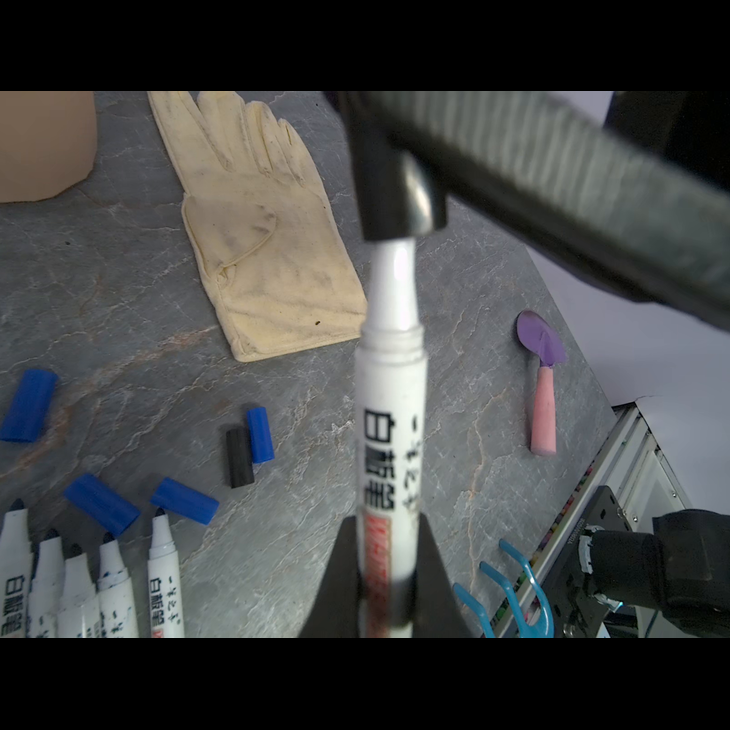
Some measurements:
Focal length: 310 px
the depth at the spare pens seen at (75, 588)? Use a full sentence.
The depth of the spare pens seen at (75, 588) is 14.9 centimeters.
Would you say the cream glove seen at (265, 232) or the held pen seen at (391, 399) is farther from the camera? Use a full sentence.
Between the cream glove seen at (265, 232) and the held pen seen at (391, 399), the object deeper in the scene is the cream glove.
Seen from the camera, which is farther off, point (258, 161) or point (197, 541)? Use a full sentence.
Depth comparison of point (258, 161) and point (197, 541): the farther is point (258, 161).
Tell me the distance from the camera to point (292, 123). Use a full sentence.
From the viewpoint of this photo, point (292, 123) is 33.4 centimeters away.
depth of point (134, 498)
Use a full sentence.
The estimated depth of point (134, 498) from the camera is 18.1 centimeters.
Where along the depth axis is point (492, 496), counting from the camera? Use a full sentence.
Relative to the camera, point (492, 496) sits at a depth of 30.4 centimeters.
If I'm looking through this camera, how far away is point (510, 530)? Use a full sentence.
Point (510, 530) lies at roughly 30.1 centimeters from the camera.
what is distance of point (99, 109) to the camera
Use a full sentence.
The photo places point (99, 109) at a depth of 24.0 centimeters.
